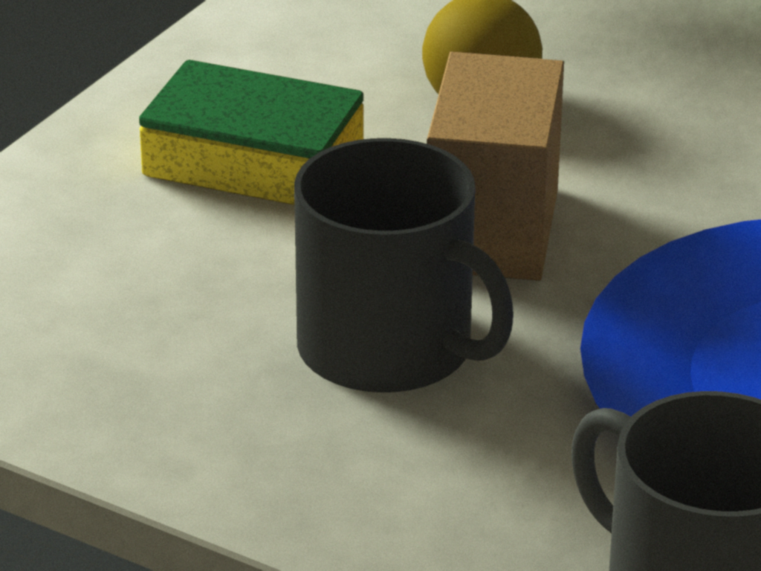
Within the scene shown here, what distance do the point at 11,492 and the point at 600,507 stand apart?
0.277 metres

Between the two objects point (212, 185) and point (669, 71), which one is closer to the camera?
point (212, 185)

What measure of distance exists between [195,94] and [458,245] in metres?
0.251

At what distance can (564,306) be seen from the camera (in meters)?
1.344

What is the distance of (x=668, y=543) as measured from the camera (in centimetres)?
108.3

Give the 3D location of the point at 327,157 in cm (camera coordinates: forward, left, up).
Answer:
(129.3, 2.6, 6.2)

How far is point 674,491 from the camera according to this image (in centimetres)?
115.9

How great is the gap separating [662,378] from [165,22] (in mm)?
2328

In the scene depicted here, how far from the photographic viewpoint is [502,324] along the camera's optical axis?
1246 mm

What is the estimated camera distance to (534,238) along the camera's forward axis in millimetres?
1348

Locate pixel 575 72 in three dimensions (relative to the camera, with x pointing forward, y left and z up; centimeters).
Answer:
(153.8, -11.2, 12.2)

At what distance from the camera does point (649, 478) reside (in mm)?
1147

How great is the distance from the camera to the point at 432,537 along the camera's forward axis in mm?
1195

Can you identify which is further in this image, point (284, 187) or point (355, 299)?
point (284, 187)

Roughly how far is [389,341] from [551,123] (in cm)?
15.1

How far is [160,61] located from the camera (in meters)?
1.546

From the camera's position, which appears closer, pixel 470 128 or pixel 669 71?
pixel 470 128

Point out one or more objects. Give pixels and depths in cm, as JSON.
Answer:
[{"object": "sponge", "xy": [243, 128], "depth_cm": 141.2}]
